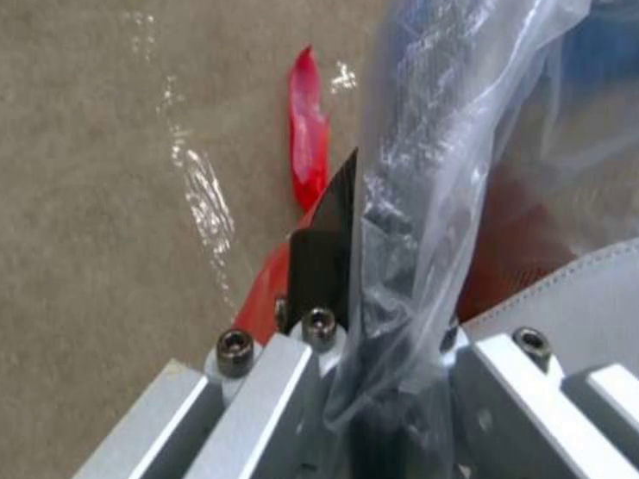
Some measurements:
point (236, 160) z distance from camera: 56.2 cm.
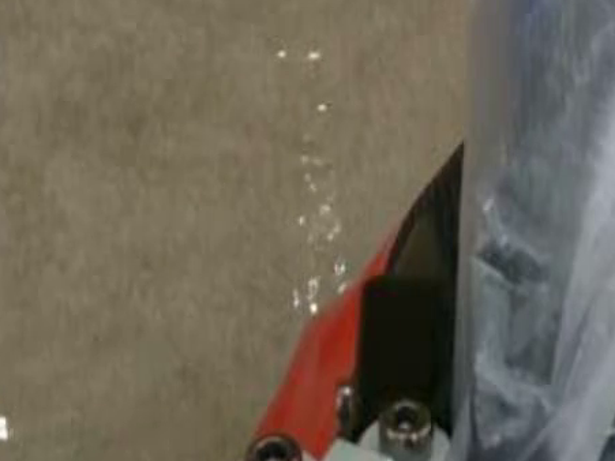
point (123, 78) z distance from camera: 59.0 cm.
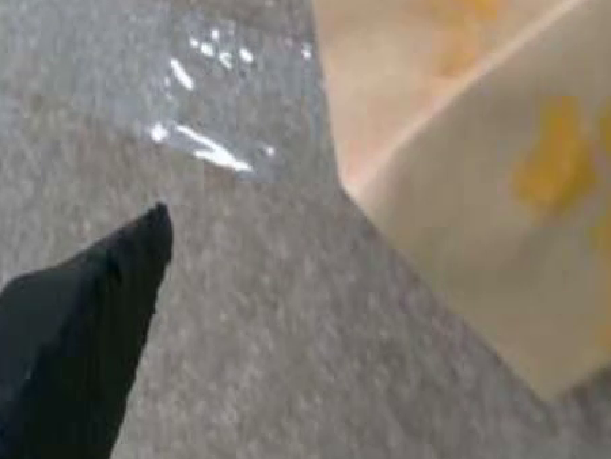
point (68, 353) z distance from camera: 9.5 cm.
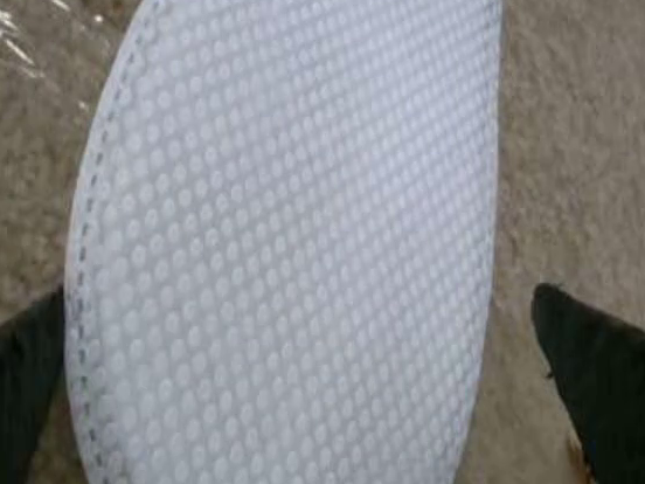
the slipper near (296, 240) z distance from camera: 14.2 cm.
